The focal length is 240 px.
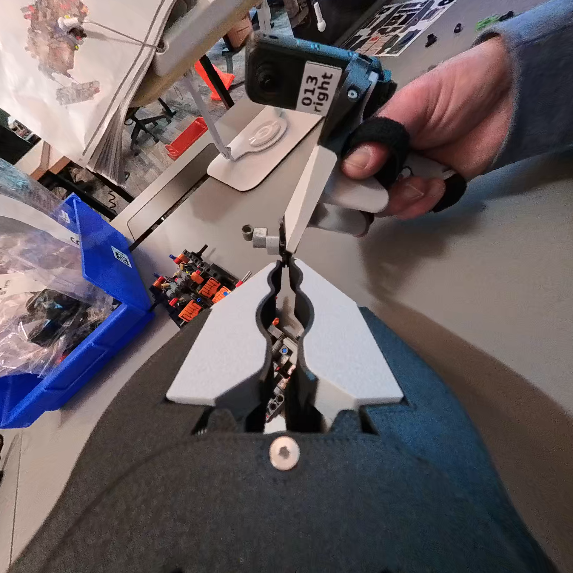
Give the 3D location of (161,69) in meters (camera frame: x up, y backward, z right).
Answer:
(0.237, -0.262, -0.136)

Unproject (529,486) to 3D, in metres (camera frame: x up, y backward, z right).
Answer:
(-0.113, -0.135, 0.137)

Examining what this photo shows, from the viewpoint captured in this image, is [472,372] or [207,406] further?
[472,372]

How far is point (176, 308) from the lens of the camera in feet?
0.935

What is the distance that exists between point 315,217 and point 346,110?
0.066 meters

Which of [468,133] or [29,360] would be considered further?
[29,360]

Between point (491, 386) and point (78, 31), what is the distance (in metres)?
0.484

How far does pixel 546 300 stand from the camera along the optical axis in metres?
0.169

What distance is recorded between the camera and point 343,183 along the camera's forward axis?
0.513ft

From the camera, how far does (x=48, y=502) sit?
0.882 ft

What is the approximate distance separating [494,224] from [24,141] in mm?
3602

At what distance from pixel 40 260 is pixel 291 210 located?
0.984 ft

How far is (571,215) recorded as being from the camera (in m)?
0.186

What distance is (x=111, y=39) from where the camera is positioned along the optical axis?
0.806 feet

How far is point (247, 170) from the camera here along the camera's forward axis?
1.335 feet

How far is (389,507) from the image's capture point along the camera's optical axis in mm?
42

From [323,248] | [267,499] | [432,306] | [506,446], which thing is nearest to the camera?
[267,499]
